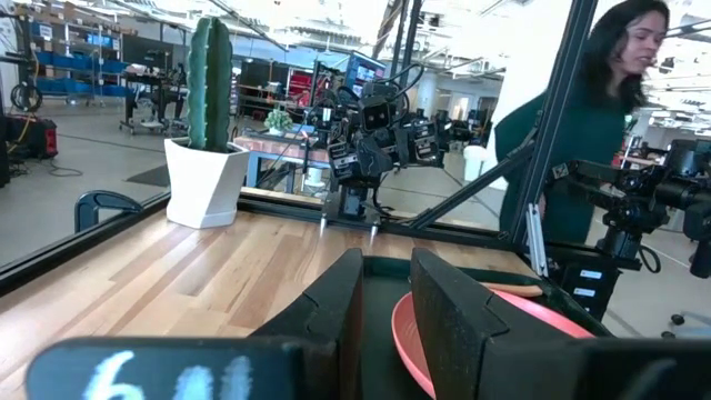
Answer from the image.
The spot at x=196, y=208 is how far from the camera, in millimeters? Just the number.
631

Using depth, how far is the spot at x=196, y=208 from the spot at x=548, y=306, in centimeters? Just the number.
61.1

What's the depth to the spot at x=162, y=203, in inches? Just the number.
27.2

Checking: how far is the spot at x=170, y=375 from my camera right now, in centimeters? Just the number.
3.6

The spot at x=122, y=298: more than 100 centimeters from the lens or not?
No.

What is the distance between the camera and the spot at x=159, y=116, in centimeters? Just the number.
473.5

